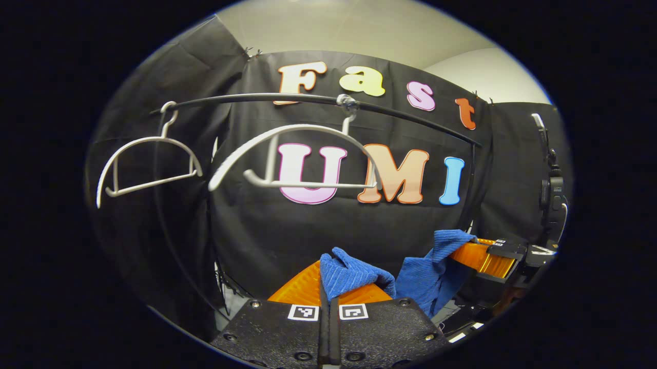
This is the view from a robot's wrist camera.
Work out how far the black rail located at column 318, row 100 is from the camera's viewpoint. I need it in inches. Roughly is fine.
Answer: 10 in
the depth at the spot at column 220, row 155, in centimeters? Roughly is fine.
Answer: 67 cm
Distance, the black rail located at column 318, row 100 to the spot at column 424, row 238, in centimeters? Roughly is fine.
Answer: 79 cm
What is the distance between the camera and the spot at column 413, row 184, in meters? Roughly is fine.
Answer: 0.71 m
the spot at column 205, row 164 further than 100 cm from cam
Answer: no
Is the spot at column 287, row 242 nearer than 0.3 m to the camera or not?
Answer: no
